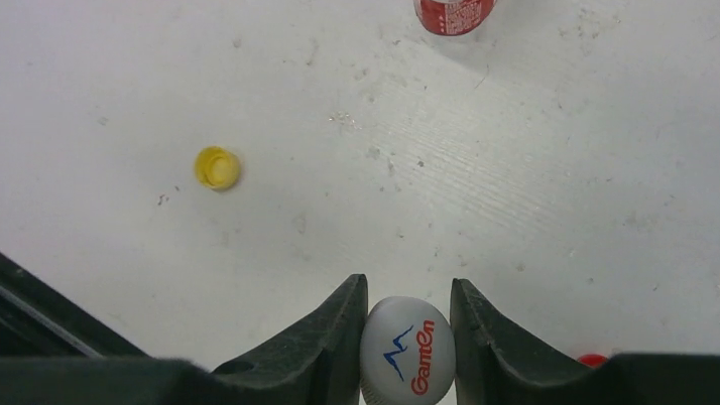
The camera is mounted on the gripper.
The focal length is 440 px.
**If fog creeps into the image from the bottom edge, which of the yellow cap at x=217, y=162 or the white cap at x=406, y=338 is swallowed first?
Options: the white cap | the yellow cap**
the white cap

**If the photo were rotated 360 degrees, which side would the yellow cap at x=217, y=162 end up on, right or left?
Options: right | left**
left

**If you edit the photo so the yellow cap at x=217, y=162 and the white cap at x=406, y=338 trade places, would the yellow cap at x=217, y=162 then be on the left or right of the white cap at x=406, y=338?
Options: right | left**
right

